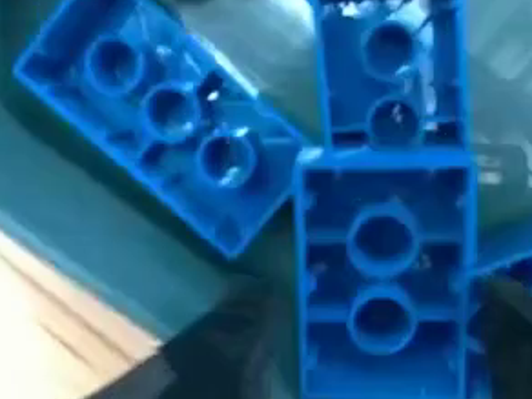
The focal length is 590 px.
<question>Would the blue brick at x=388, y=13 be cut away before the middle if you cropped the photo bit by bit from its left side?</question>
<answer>No</answer>
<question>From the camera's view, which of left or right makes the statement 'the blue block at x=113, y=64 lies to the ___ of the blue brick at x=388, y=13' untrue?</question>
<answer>Right</answer>
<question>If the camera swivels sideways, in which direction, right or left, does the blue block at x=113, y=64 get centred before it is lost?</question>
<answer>Left</answer>
